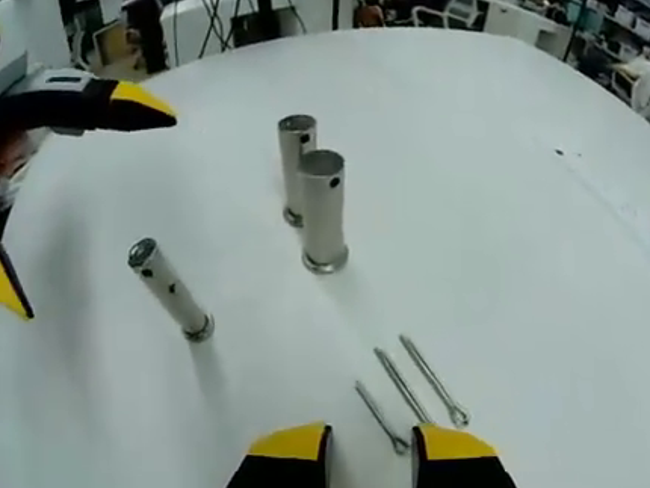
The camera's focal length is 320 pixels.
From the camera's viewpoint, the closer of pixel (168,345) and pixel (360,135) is pixel (168,345).
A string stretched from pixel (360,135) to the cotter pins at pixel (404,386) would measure 7.9 inches.
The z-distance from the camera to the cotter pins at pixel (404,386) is 5.1 inches.
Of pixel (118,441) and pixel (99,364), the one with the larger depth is pixel (99,364).
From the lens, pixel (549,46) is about 94.1 inches away.
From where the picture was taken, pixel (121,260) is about 7.2 inches away.
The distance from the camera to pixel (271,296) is 6.4 inches.
